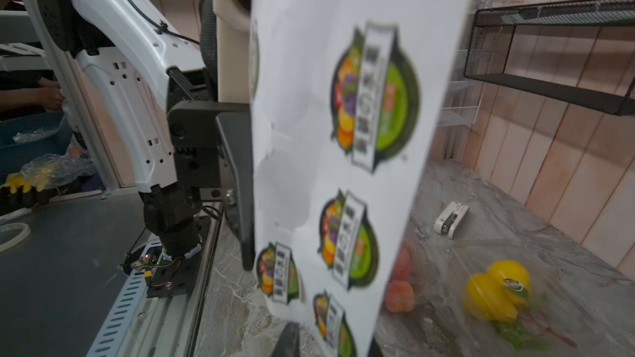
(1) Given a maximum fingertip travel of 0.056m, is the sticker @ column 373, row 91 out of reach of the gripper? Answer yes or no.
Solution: yes
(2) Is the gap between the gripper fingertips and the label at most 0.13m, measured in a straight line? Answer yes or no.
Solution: yes
